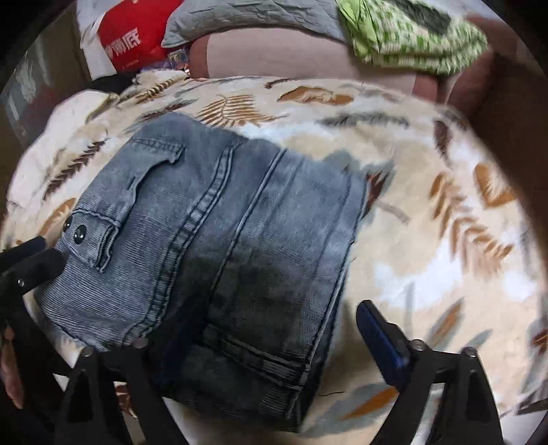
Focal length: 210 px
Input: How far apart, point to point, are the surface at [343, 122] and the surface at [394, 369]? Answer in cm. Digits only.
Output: 31.6
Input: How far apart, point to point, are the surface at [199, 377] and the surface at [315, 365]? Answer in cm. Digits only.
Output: 6.0
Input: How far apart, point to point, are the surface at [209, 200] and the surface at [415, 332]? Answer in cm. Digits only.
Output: 17.5
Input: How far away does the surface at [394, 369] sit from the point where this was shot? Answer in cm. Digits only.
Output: 6.2
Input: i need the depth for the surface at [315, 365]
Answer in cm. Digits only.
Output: 9.4
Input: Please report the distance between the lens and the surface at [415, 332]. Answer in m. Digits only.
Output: 0.119
